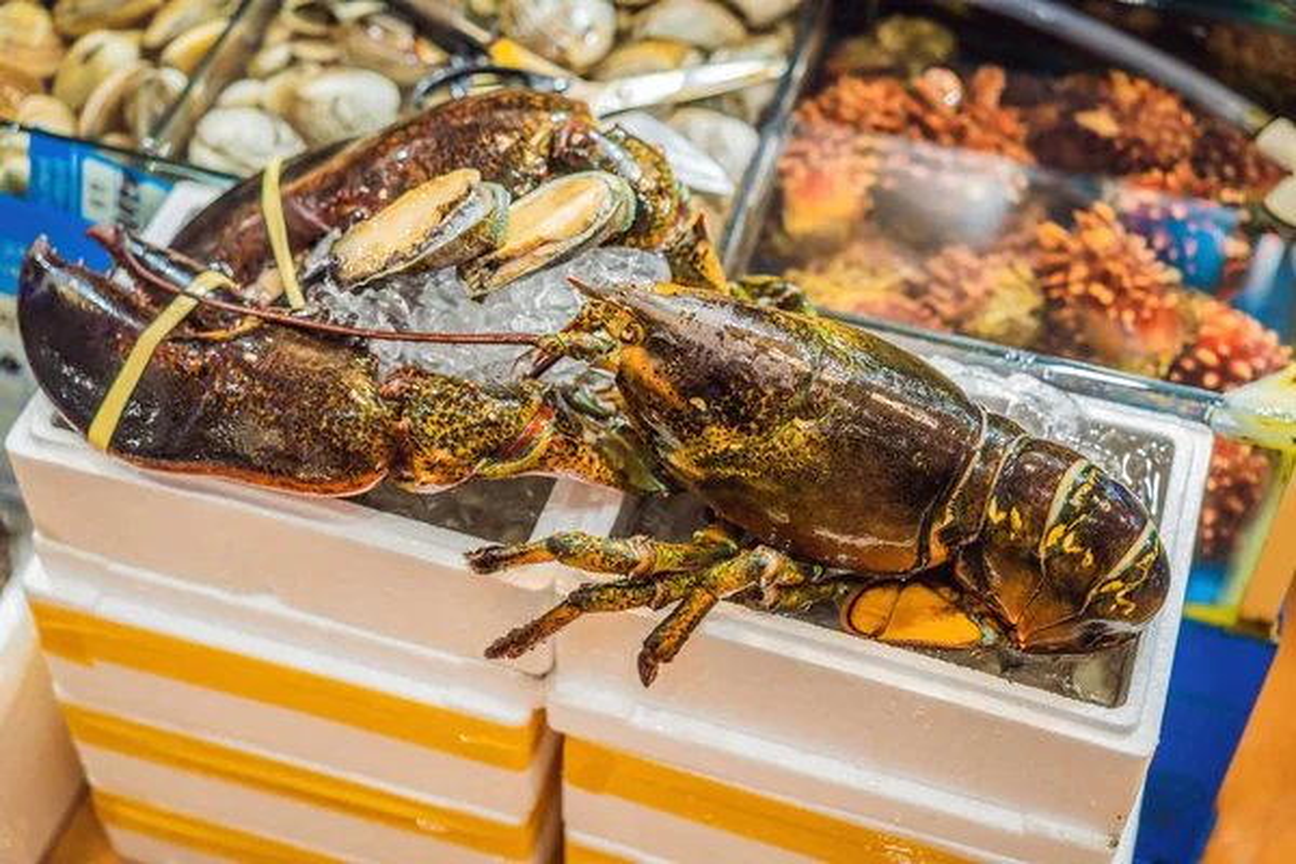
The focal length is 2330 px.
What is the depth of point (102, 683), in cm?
126.7
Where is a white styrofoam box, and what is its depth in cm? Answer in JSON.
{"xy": [919, 692], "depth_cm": 107.1}
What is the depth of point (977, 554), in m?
1.08
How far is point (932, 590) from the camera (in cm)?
109.6
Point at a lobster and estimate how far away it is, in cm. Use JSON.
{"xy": [666, 420], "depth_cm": 108.0}
